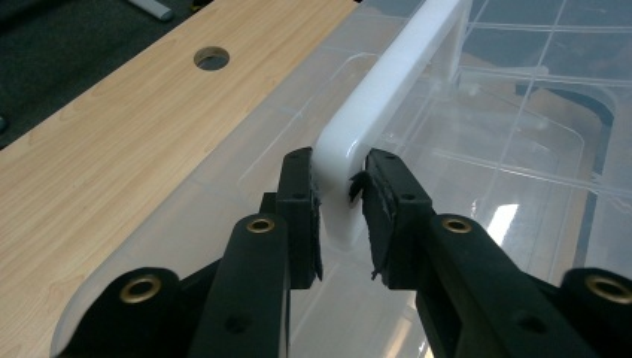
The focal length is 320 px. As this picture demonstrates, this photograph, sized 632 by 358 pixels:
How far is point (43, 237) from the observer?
31.8 cm

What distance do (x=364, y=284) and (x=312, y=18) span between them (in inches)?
16.31

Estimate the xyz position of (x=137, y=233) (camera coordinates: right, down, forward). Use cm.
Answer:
(-18.2, 5.5, 32.9)

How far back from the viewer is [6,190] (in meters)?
0.34

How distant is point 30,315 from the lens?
0.29 m

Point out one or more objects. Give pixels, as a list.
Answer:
- lid (506, 149)

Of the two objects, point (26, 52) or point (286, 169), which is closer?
point (286, 169)

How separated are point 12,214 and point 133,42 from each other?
50.31 inches

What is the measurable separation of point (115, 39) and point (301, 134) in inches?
53.57

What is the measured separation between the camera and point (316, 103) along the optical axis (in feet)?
1.42

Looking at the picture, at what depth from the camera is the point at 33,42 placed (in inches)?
50.82

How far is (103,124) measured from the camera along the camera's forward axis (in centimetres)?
38.7

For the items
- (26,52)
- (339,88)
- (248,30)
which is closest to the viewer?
(339,88)

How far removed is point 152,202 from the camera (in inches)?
13.65

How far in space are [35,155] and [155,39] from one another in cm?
122.4

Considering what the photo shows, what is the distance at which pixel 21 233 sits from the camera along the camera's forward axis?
0.32 metres

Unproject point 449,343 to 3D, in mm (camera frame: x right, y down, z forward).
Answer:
(28, 34, 67)

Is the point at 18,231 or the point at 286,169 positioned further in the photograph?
the point at 18,231
